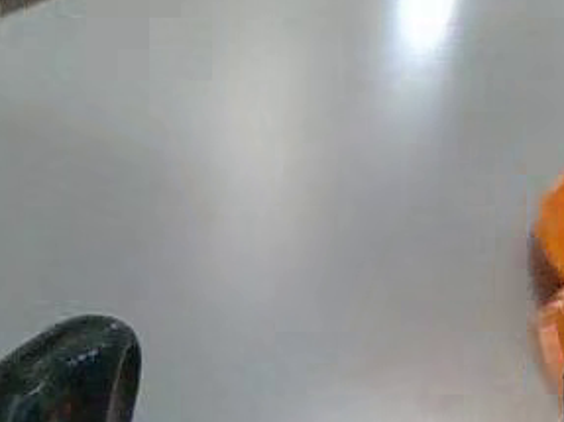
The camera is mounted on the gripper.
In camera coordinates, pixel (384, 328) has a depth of 34.8 centimetres.
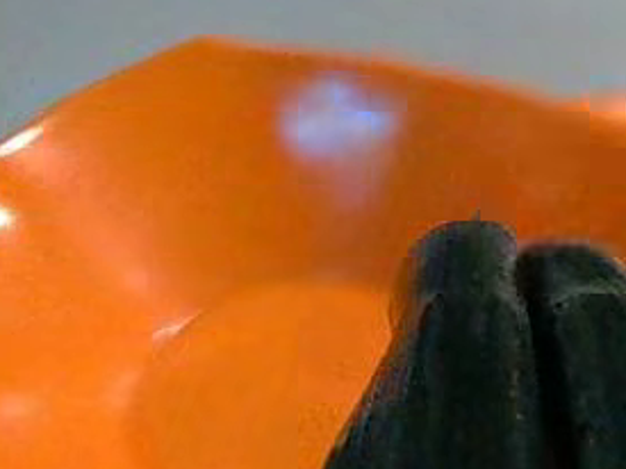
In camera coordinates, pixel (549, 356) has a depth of 7.3 centimetres.
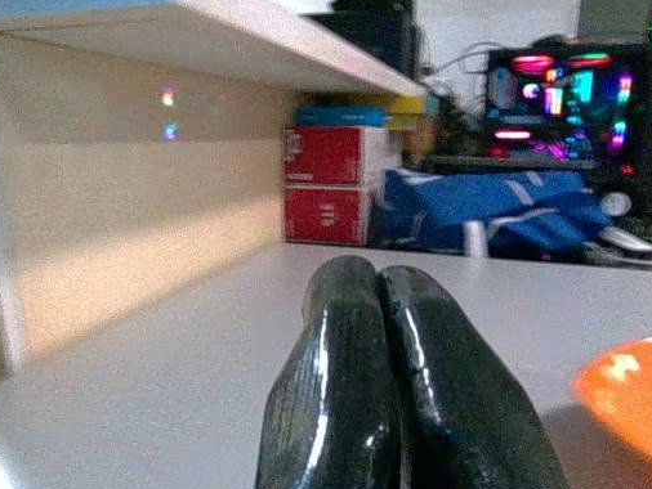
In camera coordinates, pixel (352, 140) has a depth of 88.7 centimetres.
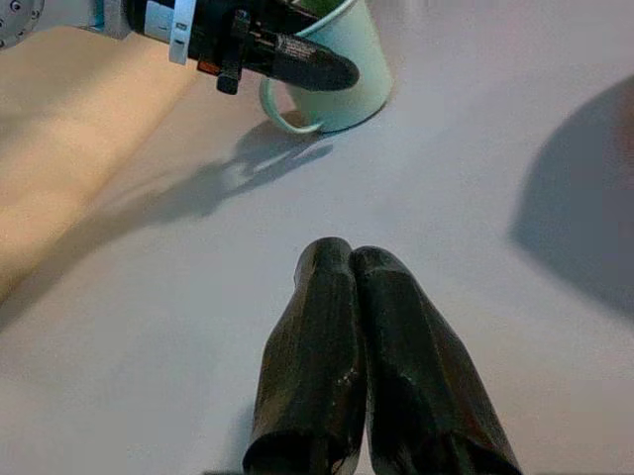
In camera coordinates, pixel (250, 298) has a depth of 21.0 centimetres.
